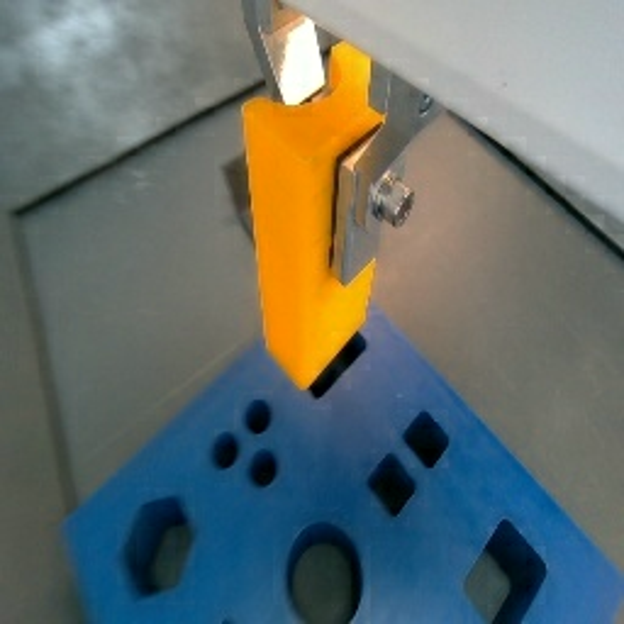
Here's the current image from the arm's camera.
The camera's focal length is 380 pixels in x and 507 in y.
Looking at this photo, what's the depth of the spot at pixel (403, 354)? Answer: 27 cm
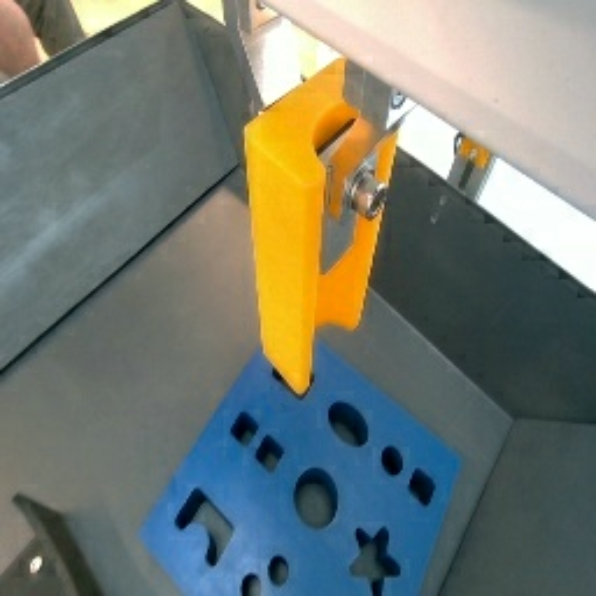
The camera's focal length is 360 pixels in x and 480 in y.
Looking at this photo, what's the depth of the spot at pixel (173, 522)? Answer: 34 cm
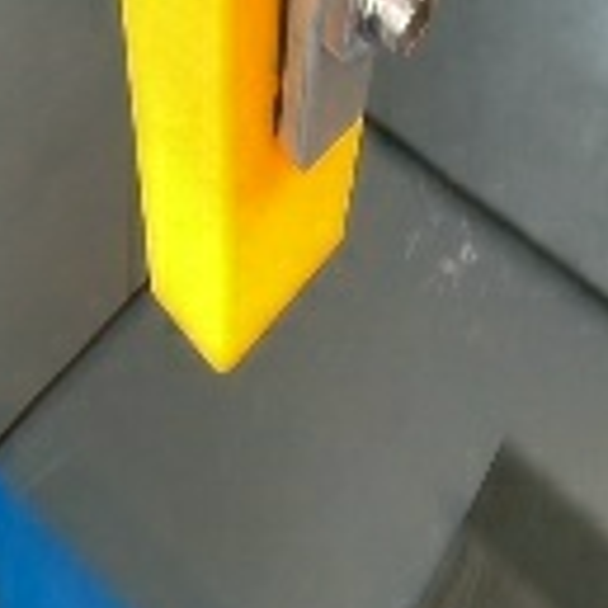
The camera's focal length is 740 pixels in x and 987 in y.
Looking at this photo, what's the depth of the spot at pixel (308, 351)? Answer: 44 cm
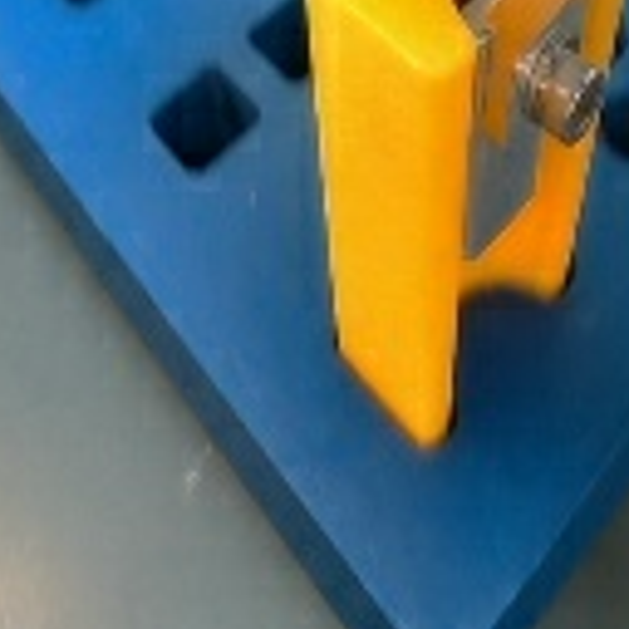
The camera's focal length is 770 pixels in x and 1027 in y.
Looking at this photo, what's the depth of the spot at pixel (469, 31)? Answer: 10 cm
